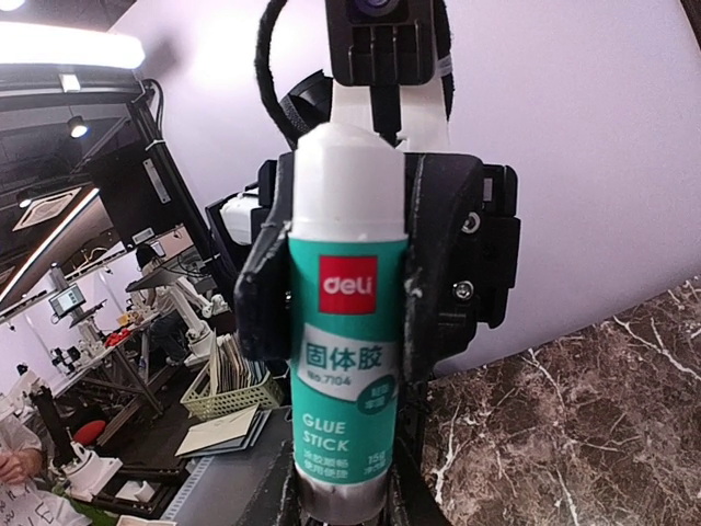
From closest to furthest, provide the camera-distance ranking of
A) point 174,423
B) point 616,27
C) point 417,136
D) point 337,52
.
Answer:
point 337,52 < point 417,136 < point 616,27 < point 174,423

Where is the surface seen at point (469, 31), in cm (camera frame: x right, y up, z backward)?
(19.7, 35.5, -47.5)

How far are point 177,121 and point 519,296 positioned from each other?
0.695 m

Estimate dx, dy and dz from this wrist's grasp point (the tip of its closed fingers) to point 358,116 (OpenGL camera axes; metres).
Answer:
(0.007, 0.110, -0.048)

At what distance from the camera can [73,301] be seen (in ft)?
8.871

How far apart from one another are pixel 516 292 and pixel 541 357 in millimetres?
121

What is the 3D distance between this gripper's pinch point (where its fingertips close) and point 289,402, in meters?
0.746

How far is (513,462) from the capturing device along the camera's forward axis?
1.273 feet

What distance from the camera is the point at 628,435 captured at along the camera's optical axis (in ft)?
1.046

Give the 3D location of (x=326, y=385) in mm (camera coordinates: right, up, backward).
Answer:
(-2, -22, -66)

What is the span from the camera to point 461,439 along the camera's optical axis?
472mm

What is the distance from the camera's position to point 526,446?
40.0 centimetres

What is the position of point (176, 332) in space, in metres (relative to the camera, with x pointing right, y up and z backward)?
(-1.491, -0.627, -3.171)

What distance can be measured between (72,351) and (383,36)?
3.575 meters

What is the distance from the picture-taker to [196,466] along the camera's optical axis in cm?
68.5

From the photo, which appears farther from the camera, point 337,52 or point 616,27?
point 616,27

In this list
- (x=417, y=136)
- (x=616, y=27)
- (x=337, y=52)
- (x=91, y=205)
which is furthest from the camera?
(x=91, y=205)

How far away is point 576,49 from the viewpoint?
17.34 inches

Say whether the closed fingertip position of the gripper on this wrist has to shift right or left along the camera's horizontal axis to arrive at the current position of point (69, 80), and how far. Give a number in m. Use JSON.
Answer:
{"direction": "left", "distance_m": 0.412}

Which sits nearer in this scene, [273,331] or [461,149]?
[273,331]

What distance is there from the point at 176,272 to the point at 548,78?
912 mm

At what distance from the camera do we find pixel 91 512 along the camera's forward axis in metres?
0.645

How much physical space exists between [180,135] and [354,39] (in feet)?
2.075

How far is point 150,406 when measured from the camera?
3048mm

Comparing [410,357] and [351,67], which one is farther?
[351,67]

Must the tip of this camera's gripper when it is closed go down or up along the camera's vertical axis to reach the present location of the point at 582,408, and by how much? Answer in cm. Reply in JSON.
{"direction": "down", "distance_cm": 13.9}

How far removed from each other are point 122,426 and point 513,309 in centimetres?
329.0
